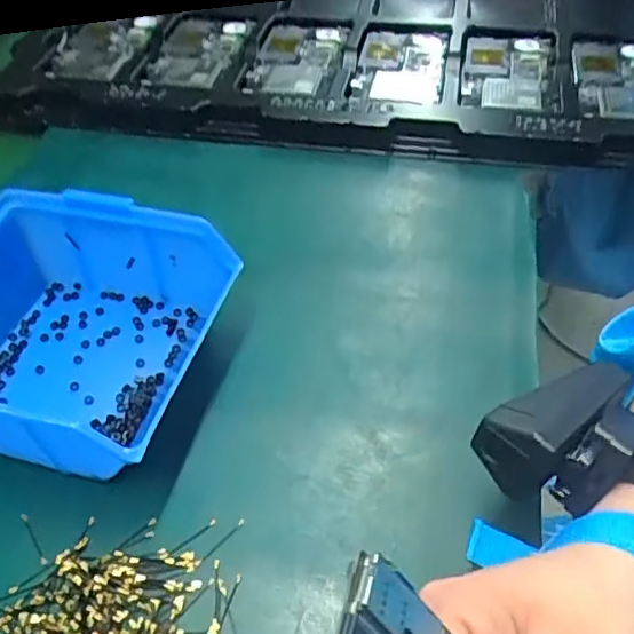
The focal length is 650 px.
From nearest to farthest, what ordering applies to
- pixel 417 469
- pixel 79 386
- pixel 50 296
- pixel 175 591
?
pixel 175 591 → pixel 417 469 → pixel 79 386 → pixel 50 296

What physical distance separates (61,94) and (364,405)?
0.362m

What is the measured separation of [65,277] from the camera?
0.383 meters

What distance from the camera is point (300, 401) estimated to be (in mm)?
339

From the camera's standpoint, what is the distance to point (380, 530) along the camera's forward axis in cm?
28.2

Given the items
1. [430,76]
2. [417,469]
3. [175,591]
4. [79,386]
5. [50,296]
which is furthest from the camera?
[430,76]

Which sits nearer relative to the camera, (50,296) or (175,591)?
(175,591)

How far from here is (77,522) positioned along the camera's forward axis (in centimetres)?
28.8

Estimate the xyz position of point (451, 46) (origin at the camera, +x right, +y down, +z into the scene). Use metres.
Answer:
(0.109, -0.220, 0.529)

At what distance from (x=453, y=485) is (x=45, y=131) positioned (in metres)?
0.403

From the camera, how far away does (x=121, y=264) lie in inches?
14.02

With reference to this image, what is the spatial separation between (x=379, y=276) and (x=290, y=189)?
0.296ft

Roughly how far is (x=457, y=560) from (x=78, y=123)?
41.2 centimetres

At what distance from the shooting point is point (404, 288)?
383mm

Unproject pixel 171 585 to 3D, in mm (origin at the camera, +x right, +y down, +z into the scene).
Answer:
(-60, 110, 268)

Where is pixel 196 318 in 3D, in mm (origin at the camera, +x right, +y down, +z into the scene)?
(-67, 1, 361)

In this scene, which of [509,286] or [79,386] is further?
[509,286]

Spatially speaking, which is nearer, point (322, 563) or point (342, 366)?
point (322, 563)

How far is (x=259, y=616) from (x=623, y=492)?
0.482 ft

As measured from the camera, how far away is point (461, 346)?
1.154 ft

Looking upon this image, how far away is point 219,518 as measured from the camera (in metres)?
0.287

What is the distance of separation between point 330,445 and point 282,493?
0.114 feet

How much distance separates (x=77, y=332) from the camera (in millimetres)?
356
